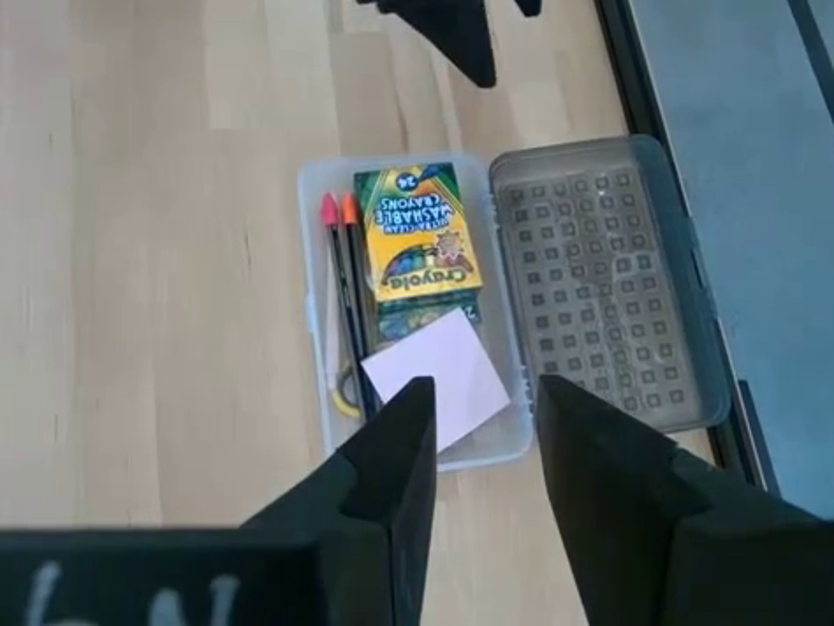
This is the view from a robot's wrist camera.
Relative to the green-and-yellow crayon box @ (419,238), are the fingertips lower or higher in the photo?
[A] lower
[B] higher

[A]

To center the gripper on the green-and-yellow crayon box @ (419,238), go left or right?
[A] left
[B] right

[A]

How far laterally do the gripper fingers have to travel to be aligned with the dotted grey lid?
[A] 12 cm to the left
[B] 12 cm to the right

[B]

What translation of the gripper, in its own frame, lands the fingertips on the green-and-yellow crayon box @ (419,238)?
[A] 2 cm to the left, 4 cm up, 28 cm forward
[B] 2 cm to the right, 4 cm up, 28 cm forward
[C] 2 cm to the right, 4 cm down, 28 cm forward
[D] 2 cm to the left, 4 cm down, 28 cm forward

[D]

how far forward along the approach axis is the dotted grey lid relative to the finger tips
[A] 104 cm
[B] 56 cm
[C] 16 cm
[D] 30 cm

[D]

